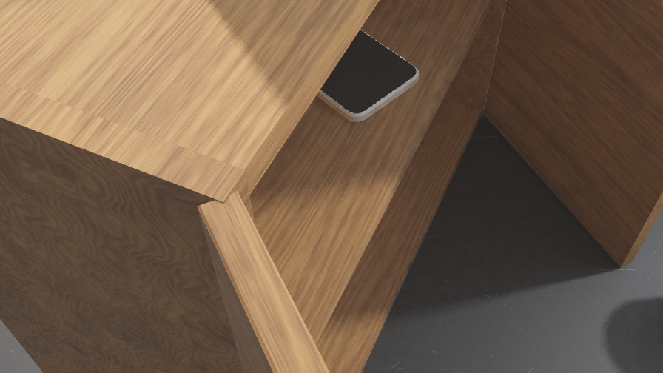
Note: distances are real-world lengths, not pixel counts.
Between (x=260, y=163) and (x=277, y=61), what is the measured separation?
4.5 centimetres

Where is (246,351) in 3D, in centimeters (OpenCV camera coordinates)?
(-3.2, 6.1, 27.2)

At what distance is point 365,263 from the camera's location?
0.666 meters

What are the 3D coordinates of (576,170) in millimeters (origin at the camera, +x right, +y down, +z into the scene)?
(226, -15, 676)

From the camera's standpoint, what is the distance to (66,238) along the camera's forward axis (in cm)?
32.4

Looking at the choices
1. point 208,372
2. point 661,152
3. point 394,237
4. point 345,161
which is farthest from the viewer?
point 394,237

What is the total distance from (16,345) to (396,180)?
1.246 feet

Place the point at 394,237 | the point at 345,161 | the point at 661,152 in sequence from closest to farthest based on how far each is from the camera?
the point at 345,161 < the point at 661,152 < the point at 394,237

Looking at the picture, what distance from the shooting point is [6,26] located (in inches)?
11.56

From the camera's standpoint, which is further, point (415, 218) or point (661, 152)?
point (415, 218)

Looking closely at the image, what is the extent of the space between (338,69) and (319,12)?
242 mm

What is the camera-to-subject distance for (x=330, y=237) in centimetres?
45.6

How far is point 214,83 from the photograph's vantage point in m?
0.271

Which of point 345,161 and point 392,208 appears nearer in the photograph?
point 345,161

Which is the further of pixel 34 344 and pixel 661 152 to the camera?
pixel 661 152

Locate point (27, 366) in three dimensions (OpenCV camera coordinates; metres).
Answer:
(-0.260, 0.154, 0.627)

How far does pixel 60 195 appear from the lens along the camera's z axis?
29.1 cm

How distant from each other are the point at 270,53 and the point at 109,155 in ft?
0.238

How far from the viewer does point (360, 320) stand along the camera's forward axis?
63.1 cm

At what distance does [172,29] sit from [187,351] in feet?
0.541

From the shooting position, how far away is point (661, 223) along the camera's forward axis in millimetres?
704

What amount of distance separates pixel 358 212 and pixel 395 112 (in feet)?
0.299

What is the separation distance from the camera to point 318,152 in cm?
49.9
